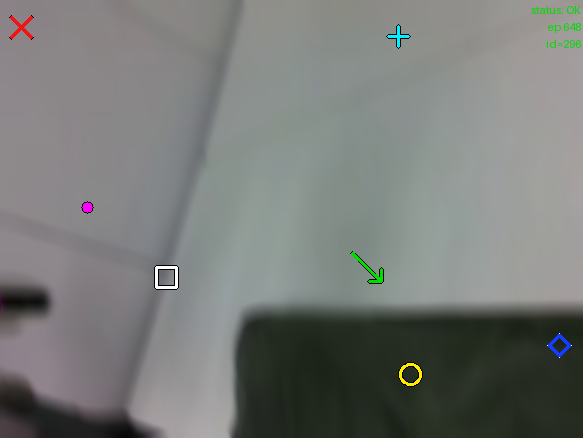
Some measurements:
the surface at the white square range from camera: 91.6 centimeters
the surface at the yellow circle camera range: 39.6 centimeters
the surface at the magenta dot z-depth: 86.5 centimeters
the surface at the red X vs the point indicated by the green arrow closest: The point indicated by the green arrow
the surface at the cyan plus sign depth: 55.6 centimeters
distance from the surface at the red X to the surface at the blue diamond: 84.0 centimeters
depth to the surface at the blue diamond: 31.3 centimeters
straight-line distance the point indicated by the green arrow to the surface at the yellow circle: 8.5 centimeters
